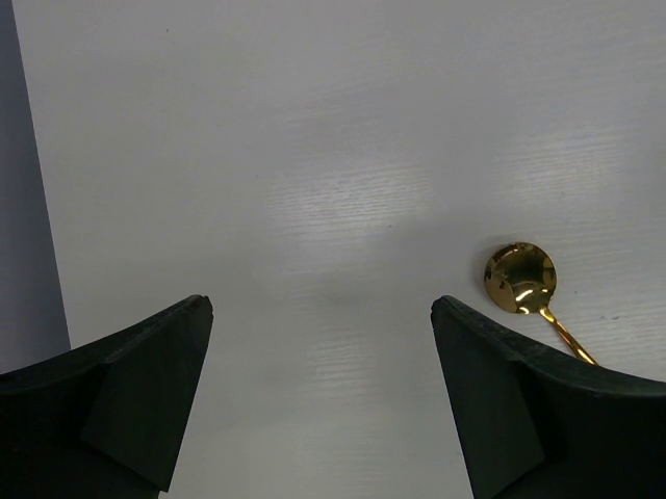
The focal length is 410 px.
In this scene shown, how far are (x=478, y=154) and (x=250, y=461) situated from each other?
0.821ft

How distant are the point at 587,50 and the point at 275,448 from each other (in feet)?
1.023

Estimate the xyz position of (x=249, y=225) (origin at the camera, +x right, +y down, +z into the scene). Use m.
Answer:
(-0.056, -0.020, 0.265)

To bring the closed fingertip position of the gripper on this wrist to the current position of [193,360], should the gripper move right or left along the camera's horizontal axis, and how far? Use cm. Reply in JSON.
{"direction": "left", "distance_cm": 4.0}

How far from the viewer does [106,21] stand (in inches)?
10.58

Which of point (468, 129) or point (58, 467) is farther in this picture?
point (468, 129)

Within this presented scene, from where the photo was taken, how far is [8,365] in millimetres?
279

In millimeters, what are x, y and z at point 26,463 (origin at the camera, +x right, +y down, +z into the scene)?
(-49, 33, 63)

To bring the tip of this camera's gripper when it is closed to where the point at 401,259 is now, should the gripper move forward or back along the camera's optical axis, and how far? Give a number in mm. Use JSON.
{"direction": "forward", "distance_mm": 103}

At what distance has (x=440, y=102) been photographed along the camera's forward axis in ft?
0.794

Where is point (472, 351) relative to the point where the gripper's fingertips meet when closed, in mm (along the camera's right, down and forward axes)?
(42, 9, -43)

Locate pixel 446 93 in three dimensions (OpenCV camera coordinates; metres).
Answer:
(0.066, -0.097, 0.241)

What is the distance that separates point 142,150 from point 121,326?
0.123 m

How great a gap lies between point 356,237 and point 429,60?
11.4 cm

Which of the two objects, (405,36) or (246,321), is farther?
(246,321)

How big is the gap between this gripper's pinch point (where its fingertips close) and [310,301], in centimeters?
11.5

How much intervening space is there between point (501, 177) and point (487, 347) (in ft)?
0.563

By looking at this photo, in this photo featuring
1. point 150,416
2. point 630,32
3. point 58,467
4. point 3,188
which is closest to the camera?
point 58,467

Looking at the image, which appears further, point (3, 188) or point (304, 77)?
point (3, 188)

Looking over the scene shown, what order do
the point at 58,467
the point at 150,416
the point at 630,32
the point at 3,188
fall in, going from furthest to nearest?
the point at 3,188, the point at 630,32, the point at 150,416, the point at 58,467

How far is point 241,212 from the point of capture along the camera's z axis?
10.43 inches

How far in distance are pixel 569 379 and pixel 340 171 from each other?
20.2 cm

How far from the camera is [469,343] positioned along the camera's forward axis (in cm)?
10.9

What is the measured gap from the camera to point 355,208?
0.254 metres

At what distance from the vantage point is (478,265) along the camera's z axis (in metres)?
0.246

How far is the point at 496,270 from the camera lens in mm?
226

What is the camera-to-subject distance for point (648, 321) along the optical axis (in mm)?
235
